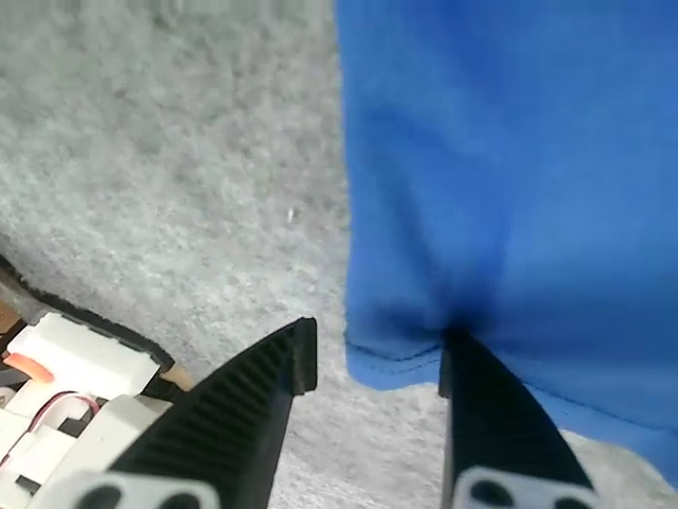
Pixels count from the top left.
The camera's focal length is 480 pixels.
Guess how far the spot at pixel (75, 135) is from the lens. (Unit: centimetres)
About 12.1 cm.

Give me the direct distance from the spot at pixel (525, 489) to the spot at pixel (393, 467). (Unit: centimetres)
13.8 cm

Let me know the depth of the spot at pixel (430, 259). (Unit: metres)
0.106 m.

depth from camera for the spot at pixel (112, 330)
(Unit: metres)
0.205 m or so.

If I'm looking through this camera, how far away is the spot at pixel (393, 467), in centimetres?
Its depth is about 20.0 cm.

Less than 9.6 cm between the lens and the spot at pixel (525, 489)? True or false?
true

